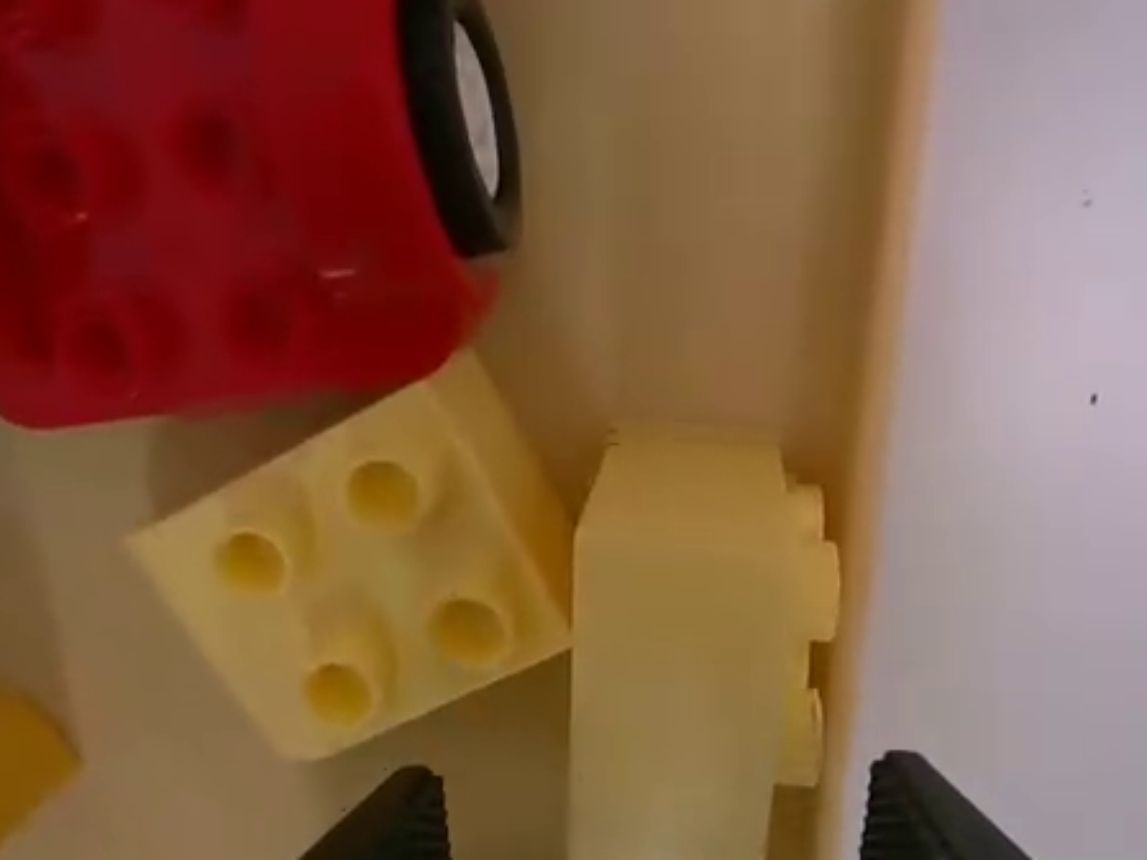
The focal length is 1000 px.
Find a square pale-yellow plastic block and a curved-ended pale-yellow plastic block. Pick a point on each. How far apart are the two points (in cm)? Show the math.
Square pale-yellow plastic block: at (421, 551), depth ≈ 10.4 cm
Curved-ended pale-yellow plastic block: at (679, 661), depth ≈ 9.2 cm
Difference in the image plane ≈ 2.8 cm
Depth difference = 10.4 − 9.2 = 1.2 cm
Distance = √(difference in the image plane² + depth difference²) = √(2.8² + 1.2²) = 3.0 cm
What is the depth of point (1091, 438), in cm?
11.6
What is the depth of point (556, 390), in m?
0.117
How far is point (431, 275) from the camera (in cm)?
8.9
